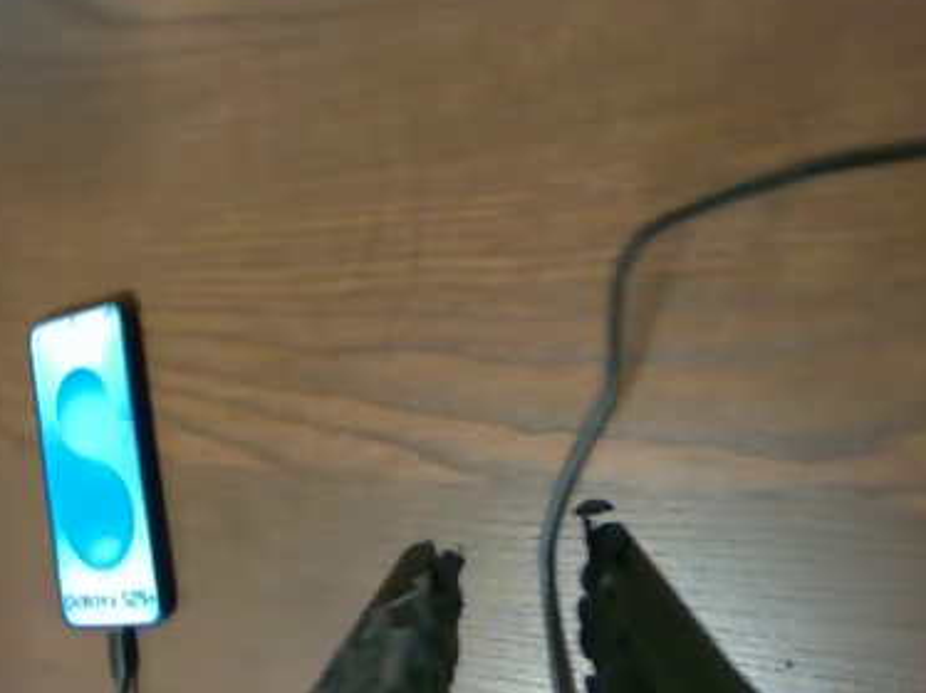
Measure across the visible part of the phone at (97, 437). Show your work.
True span ≈ 15.7 cm
Opposite edges: (81, 307), (121, 623)
Apparent span = √((121 - 81)² + (623 - 307)²) = 319 px
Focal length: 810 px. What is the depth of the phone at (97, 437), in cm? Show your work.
Distance = focal length × true span / apparent span = 810 × 15.7 / 319 = 39.9 cm
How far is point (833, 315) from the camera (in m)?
0.263
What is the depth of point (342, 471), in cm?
34.5
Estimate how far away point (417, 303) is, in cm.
33.0
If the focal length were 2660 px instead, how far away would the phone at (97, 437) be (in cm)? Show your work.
Distance = focal length × true span / apparent span = 2660 × 15.7 / 319 = 130.9 cm
